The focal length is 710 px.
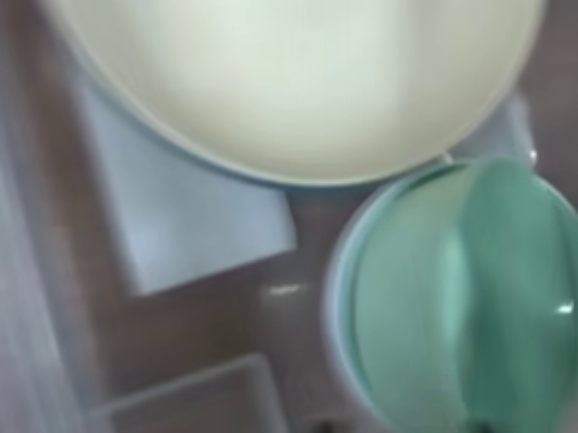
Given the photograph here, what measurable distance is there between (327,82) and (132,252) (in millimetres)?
111

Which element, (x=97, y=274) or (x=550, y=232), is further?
(x=97, y=274)

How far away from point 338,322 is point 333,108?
0.095 m

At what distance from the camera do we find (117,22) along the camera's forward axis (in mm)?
274

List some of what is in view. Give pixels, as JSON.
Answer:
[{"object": "green bowls", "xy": [474, 309]}]

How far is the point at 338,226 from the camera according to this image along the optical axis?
33.7 centimetres

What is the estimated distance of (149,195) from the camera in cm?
31.7

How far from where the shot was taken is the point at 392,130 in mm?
303

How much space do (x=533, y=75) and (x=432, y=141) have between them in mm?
117

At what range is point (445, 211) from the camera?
0.264 meters

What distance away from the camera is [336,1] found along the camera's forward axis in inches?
12.49

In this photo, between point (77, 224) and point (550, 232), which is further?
point (77, 224)

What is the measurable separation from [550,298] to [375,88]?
12.1 cm

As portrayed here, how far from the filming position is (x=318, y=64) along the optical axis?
1.038ft

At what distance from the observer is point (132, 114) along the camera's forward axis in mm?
254

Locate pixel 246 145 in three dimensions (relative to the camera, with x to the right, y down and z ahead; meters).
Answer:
(-0.016, -0.029, 0.291)

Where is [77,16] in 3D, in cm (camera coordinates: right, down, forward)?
(-6.9, -6.7, 25.1)
